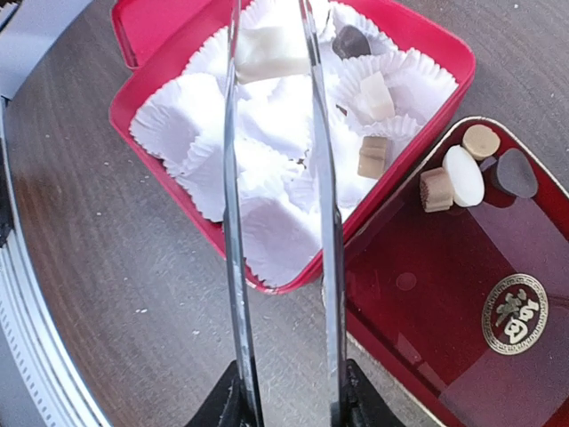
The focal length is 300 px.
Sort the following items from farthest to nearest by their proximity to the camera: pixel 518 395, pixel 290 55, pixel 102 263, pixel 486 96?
pixel 102 263 → pixel 486 96 → pixel 518 395 → pixel 290 55

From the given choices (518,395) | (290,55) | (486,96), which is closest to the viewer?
(290,55)

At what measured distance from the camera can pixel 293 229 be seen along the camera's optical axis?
194mm

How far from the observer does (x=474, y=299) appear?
0.164 meters

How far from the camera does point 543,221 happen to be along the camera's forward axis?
0.522ft

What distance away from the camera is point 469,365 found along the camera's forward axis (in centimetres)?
15.6

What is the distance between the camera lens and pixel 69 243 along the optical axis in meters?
0.248

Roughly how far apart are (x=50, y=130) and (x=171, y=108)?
0.701ft

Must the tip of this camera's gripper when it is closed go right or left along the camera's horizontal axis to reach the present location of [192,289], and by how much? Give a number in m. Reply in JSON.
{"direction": "left", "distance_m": 0.073}

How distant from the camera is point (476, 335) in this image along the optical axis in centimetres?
15.9

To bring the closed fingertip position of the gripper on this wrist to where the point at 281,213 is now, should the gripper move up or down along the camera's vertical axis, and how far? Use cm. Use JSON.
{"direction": "up", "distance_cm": 5.3}

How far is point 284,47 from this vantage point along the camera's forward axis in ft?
0.311

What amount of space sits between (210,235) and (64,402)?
0.294 meters

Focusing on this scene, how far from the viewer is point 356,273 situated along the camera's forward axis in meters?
0.184

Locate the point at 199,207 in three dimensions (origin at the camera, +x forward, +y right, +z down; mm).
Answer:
(179, -54, -2)

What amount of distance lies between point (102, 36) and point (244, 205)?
334mm

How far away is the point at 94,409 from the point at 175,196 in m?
0.251

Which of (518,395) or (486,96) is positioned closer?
(518,395)

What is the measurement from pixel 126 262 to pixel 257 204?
13.1 centimetres

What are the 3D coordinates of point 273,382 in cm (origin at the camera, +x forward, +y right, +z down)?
(18.5, -1.1, 11.8)

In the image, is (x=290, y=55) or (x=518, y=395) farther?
(x=518, y=395)

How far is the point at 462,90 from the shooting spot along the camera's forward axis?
0.135 m

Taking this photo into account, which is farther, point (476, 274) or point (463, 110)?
point (463, 110)

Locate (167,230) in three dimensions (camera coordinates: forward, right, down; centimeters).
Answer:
(22.2, -9.4, 1.5)

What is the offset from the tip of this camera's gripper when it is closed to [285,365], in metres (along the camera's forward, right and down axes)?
(0.094, -0.004, 0.049)

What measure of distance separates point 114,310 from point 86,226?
86mm

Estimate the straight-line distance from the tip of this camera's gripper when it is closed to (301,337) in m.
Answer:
0.100
